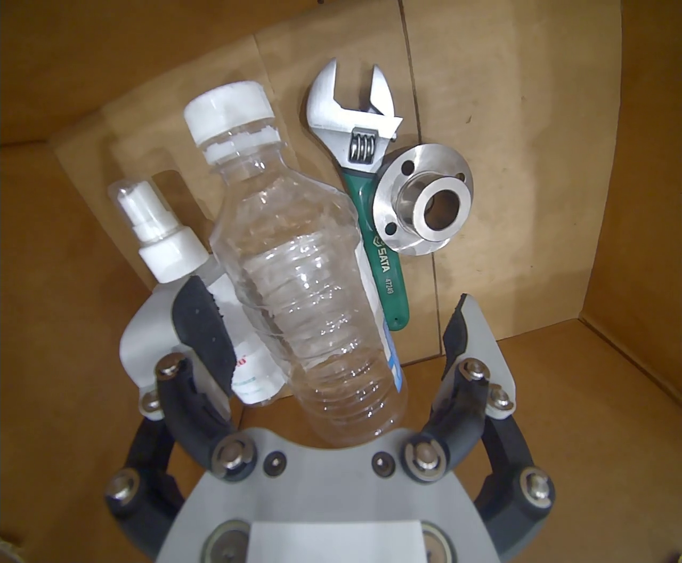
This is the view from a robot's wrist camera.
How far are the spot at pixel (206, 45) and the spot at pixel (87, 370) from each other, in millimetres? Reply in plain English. Just about 160 millimetres.
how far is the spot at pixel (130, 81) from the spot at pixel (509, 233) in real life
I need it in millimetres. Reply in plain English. It's about 223 millimetres.
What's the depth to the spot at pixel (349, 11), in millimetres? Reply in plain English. 107 millimetres.
